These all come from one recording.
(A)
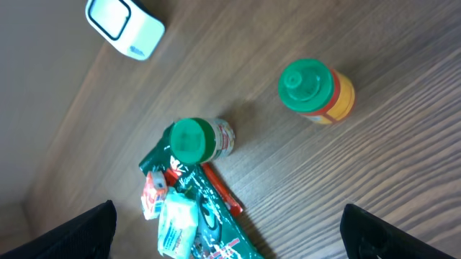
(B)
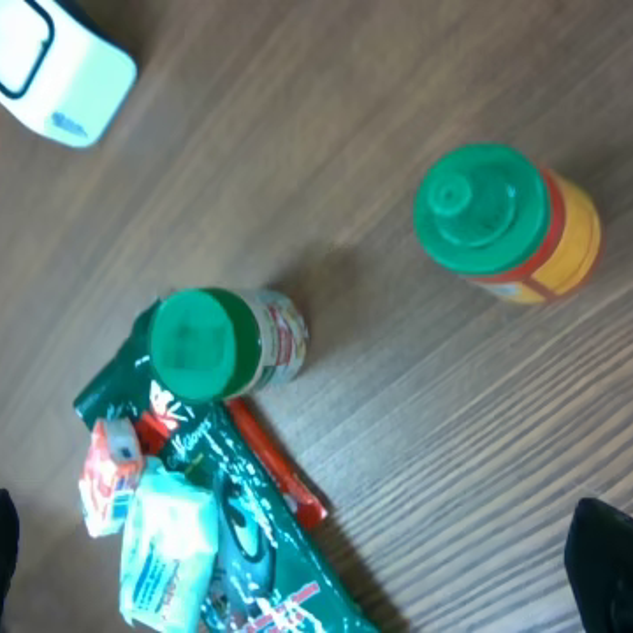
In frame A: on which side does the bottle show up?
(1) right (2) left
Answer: 1
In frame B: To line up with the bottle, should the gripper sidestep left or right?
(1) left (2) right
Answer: 2
